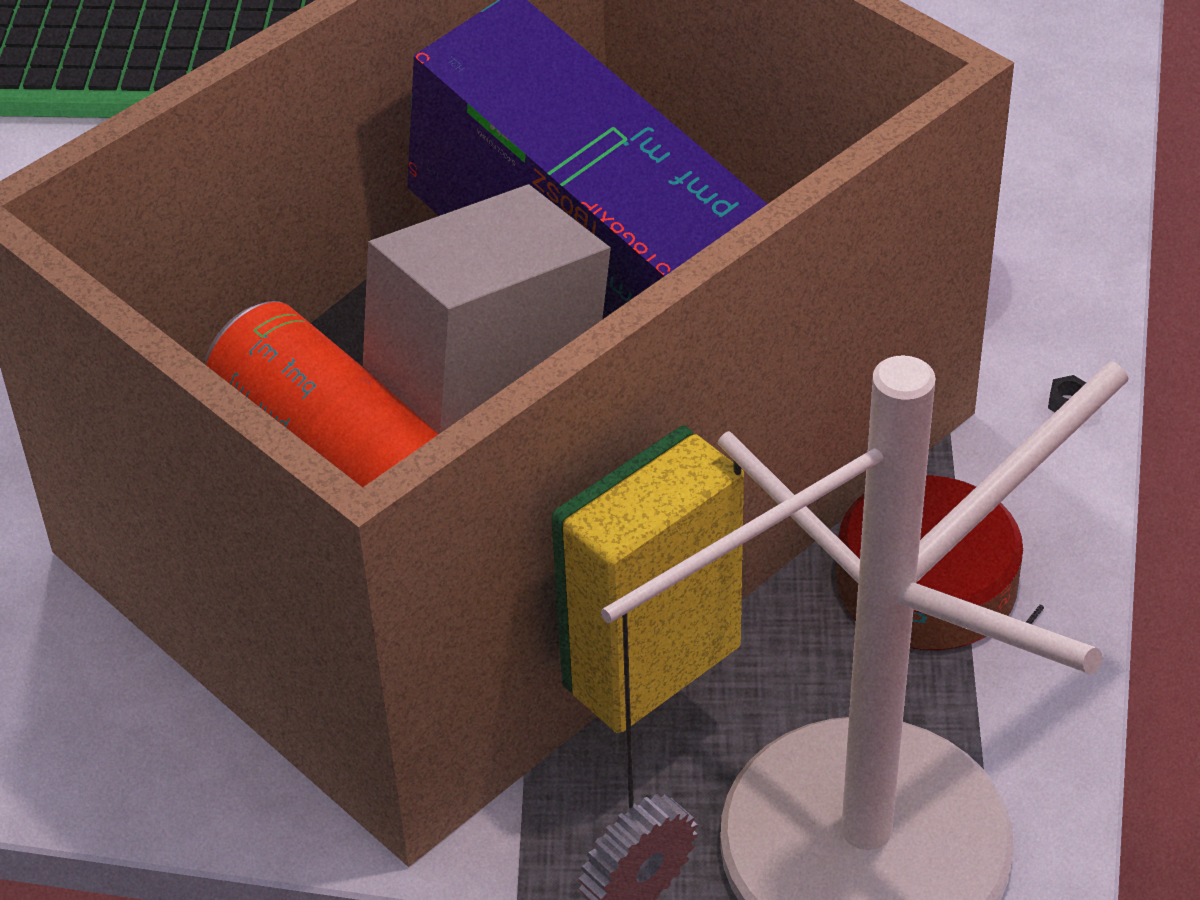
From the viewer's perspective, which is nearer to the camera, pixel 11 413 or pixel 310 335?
pixel 310 335

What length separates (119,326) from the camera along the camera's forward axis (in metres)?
1.005

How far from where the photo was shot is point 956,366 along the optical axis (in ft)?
4.007

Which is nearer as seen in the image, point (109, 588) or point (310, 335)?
point (310, 335)

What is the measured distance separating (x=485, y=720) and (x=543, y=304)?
0.178 meters

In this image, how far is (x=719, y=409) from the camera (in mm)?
1076

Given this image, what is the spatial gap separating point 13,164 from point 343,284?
0.915 ft

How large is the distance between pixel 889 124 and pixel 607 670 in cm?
26.4

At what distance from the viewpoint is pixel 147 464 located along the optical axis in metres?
1.055

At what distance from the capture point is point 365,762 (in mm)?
1056

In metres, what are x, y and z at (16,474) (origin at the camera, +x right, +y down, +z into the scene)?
(-0.291, 0.012, 1.256)

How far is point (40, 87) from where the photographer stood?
1446 mm

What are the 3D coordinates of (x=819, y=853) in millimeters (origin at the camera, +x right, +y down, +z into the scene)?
(93, 171, 1068)

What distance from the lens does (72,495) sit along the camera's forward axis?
3.770ft

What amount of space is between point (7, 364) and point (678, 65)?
371 millimetres

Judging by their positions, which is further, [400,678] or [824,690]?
[824,690]

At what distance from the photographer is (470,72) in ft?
3.670

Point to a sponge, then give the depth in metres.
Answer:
(634, 548), 0.983 metres
